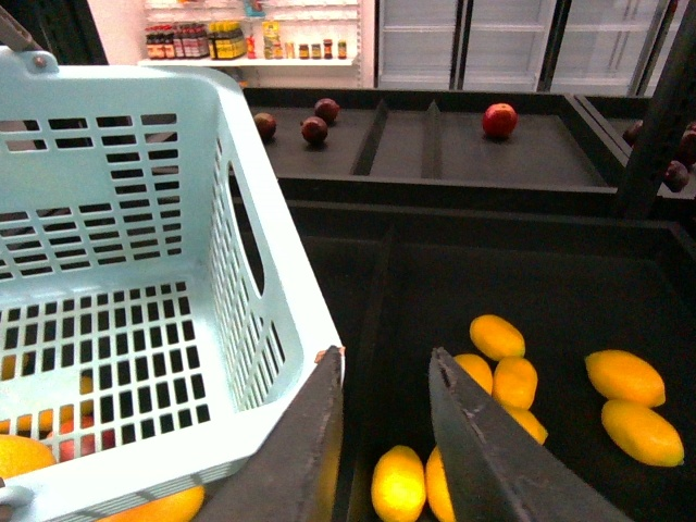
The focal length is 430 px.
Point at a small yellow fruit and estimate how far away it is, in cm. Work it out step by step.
Pixel: (634, 426)
Edge pixels: (629, 455), (656, 413)
Apparent size = sqrt((656 - 629)^2 + (455 - 413)^2) = 50 px
Real size: about 5.8 cm
Depth = focal length * real size / apparent size = 430 * 5.8 / 50 = 49.9 cm
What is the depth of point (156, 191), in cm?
36.8
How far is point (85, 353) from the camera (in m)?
0.372
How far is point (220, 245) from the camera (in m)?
0.363
